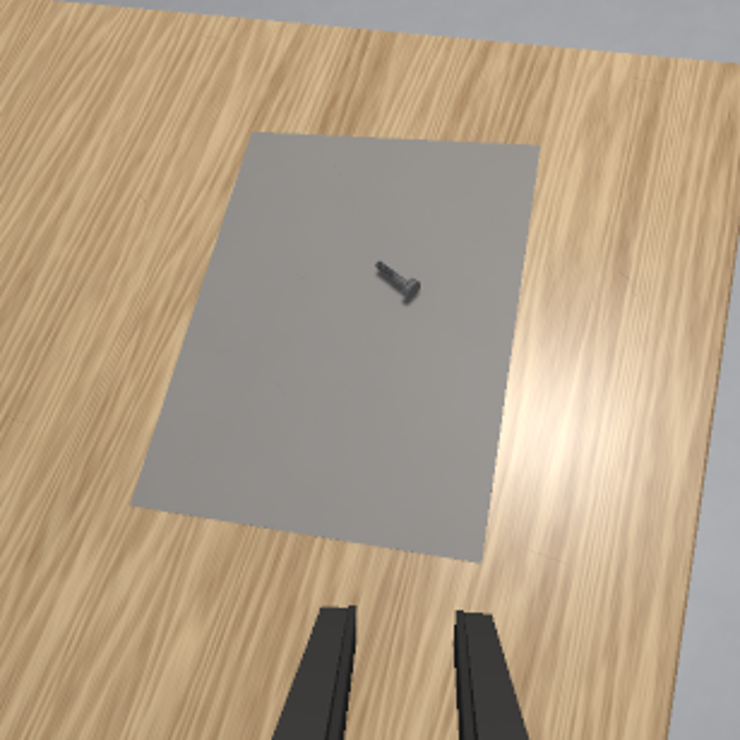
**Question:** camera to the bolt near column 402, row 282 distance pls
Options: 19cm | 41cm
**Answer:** 41cm

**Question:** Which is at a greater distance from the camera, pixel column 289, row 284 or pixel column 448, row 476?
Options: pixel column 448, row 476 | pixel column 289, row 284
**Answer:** pixel column 289, row 284

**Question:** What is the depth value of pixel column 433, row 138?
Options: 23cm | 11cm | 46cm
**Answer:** 46cm

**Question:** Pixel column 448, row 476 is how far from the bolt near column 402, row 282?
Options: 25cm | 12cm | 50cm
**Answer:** 12cm

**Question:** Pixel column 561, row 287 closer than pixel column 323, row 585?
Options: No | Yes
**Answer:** No

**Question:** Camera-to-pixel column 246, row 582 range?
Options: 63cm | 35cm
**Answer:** 35cm

